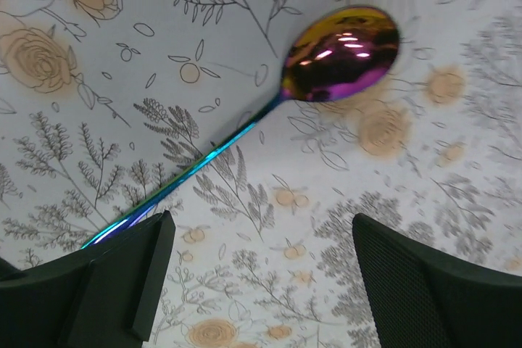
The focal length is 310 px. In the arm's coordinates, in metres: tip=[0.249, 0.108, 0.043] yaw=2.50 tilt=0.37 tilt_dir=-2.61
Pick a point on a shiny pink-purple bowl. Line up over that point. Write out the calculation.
Shiny pink-purple bowl: pixel (341, 54)
Where the gripper would land: (252, 178)
Gap right in the picture ≈ 0.040 m
Gap up in the picture ≈ 0.069 m
Picture right, in the arm's axes = (cos(yaw), sin(yaw)) = (cos(2.50), sin(2.50)) = (-0.801, 0.598)
Picture up, in the arm's axes = (-sin(yaw), cos(yaw)) = (-0.598, -0.801)
Move = gap right × picture right + gap up × picture up = 0.040 × (-0.801, 0.598) + 0.069 × (-0.598, -0.801) = (-0.073, -0.031) m
Target = tip + move = (0.249, 0.108) + (-0.073, -0.031) = (0.176, 0.077) m
Length of the move = √((-0.073)² + (-0.031)²) = 0.079 m
Lined up before moving (within 0.02 m)? 0.079 ≥ 0.02, so no
